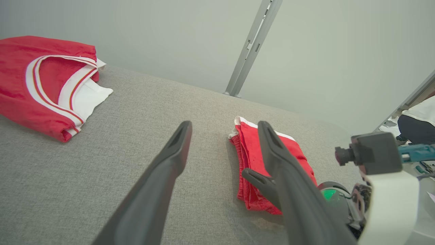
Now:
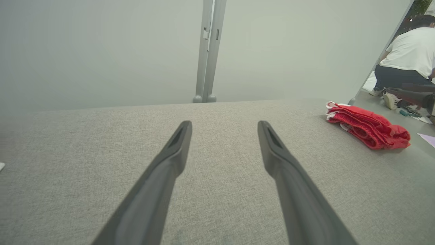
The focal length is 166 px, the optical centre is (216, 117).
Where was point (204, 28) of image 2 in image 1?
[248, 40]
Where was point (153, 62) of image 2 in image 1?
[200, 56]
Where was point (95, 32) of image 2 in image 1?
[167, 23]
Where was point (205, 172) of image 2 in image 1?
[226, 133]
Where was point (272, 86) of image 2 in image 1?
[292, 102]
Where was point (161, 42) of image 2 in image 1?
[212, 43]
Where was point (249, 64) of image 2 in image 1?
[277, 79]
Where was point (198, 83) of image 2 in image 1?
[230, 82]
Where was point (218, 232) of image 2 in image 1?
[227, 162]
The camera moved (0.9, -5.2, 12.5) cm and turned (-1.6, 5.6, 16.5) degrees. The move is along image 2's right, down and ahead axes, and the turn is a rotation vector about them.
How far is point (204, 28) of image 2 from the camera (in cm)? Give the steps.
Same point in image 1: (248, 40)
Lens distortion: small
With the camera's turn undone = (248, 40) rotated by (1.6, -5.6, -16.5) degrees = (208, 31)
Parallax in x = 208 − 204 = 4 px, too small to triangulate
Estimated depth ≈ 57.0 cm
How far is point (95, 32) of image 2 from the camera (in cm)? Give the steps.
Same point in image 1: (167, 23)
Lens distortion: too large to triangulate
Estimated depth ≈ 46.4 cm
